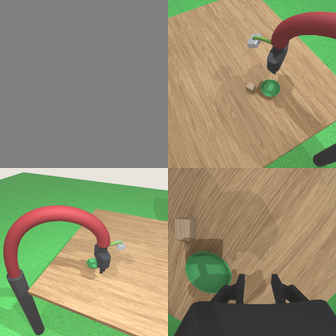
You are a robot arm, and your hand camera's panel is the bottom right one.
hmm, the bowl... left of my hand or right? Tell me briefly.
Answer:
Left, I think.
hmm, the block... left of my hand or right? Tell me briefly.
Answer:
Left, I think.
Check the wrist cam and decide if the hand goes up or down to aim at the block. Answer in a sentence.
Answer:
Move up in the image.
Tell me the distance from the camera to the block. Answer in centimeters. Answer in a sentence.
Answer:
That's 15.3 cm.
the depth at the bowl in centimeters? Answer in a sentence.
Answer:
The bowl sits about 20.5 cm away.
